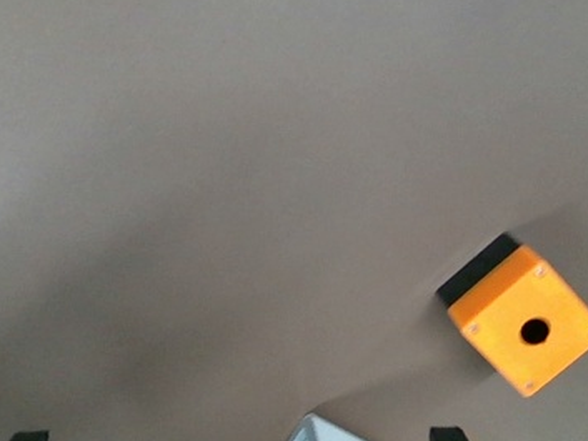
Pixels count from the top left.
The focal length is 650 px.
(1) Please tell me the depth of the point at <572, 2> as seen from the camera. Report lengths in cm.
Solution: about 43.7 cm
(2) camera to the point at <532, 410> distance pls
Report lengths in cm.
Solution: about 53.9 cm
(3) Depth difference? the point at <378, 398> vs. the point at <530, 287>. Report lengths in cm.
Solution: about 9.1 cm
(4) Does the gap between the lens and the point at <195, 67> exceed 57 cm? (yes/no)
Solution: no
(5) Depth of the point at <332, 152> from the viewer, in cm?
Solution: about 45.9 cm
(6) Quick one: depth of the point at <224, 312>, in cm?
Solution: about 49.2 cm
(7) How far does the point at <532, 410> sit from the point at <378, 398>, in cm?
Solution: about 13.0 cm
